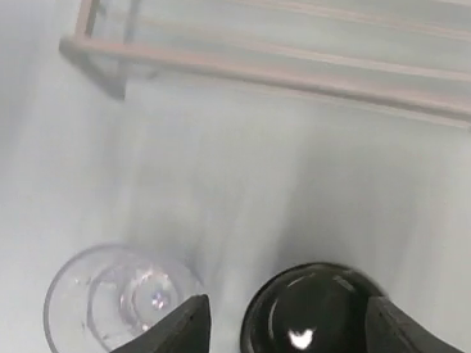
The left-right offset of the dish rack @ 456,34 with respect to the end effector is 12 centimeters to the right.
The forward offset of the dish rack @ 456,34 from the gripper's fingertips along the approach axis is 27 centimeters.
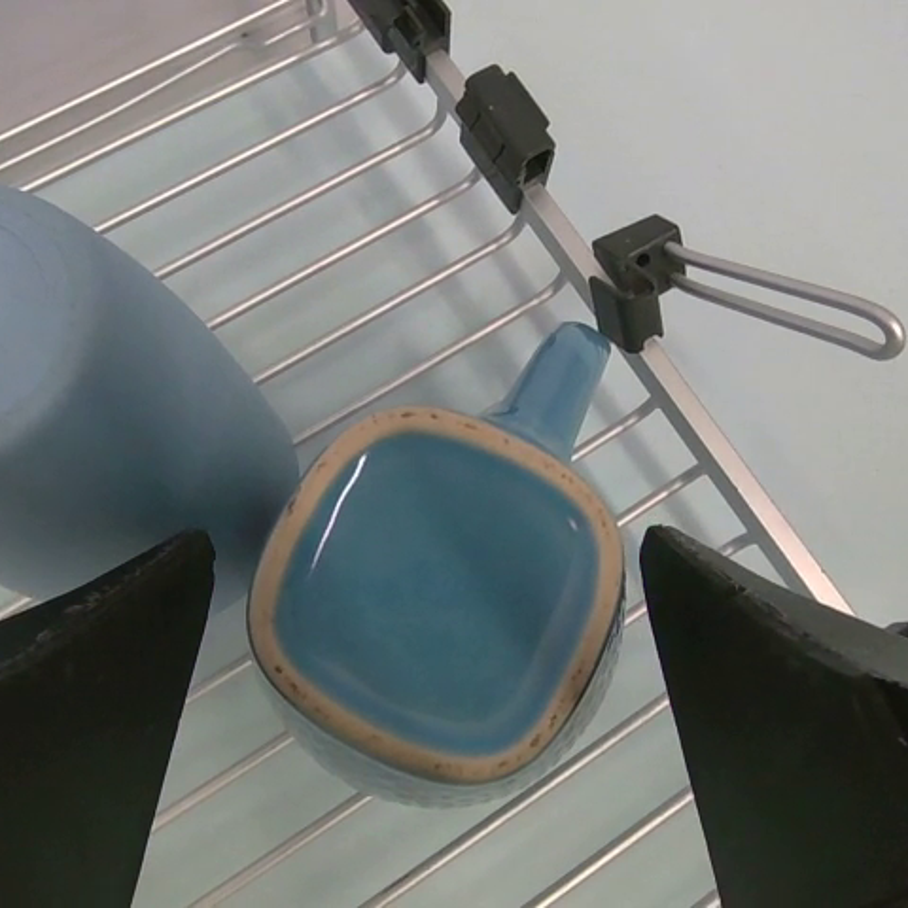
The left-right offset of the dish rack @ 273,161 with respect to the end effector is 6 centimeters to the left.
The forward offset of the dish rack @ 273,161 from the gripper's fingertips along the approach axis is 19 centimeters.
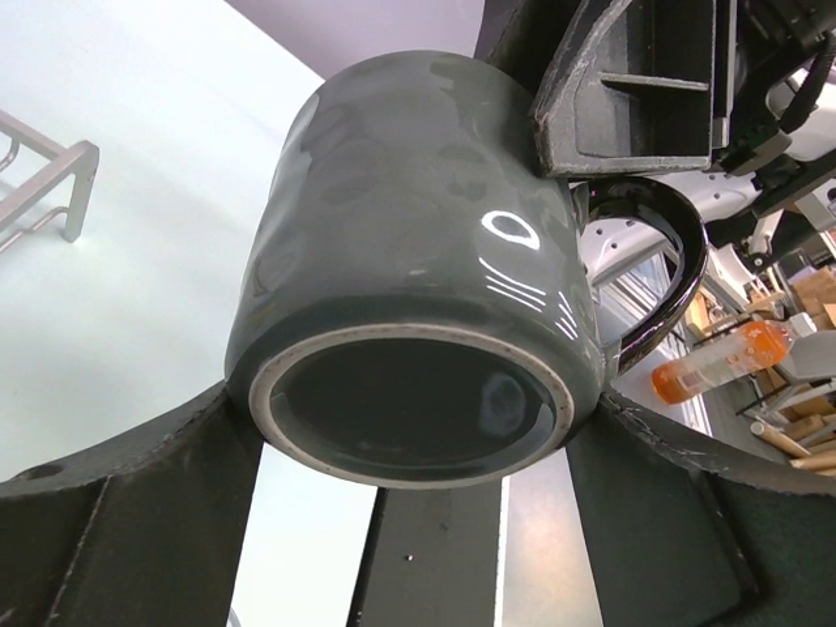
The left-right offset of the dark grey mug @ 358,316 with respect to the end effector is 1 centimeter to the left.
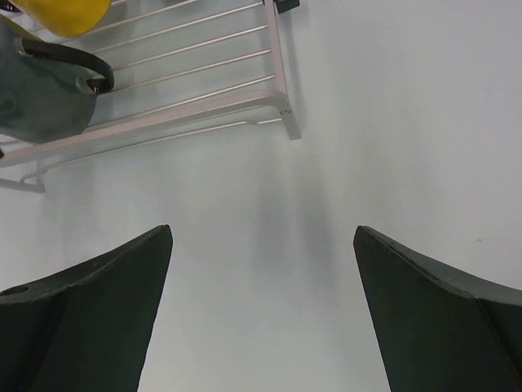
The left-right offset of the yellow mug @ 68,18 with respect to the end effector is 18 centimeters to the left.
